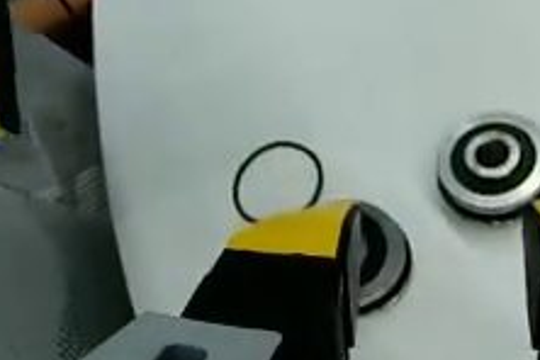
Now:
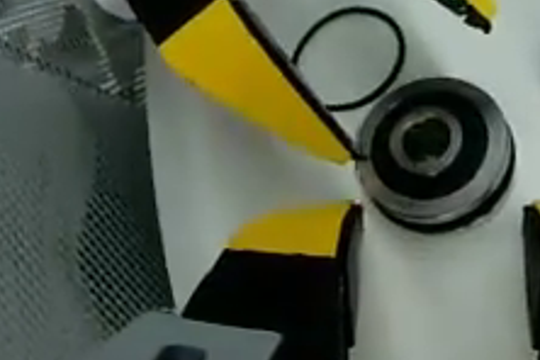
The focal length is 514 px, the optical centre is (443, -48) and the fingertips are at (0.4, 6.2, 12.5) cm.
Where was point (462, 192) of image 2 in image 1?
[372, 283]
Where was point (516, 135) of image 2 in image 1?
[414, 239]
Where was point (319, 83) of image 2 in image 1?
[251, 207]
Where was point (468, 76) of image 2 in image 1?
[373, 198]
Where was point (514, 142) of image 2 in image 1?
[410, 247]
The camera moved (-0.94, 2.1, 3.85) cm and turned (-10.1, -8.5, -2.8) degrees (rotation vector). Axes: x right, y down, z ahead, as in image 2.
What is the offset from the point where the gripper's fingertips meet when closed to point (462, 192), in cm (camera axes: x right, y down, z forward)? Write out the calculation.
Same point in image 1: (372, 283)
Lens distortion: too large to triangulate
Depth by eye ≈ 11.7 cm
Right of the camera ≈ 0.5 cm
Down from the camera ≈ 5.9 cm
Offset = (right, down, depth) - fingertips = (0.5, 5.9, 11.7) - (0.4, 6.2, 12.5) = (0.1, -0.3, -0.8) cm
Is that point where the fingertips would close? yes
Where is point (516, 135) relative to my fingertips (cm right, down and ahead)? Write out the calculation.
Same point in image 1: (414, 239)
Lens distortion: too large to triangulate
Depth by eye ≈ 14.2 cm
Right of the camera ≈ 2.1 cm
Down from the camera ≈ 5.3 cm
Offset = (right, down, depth) - fingertips = (2.1, 5.3, 14.2) - (0.4, 6.2, 12.5) = (1.7, -0.9, 1.7) cm
Is that point where the fingertips would close? no
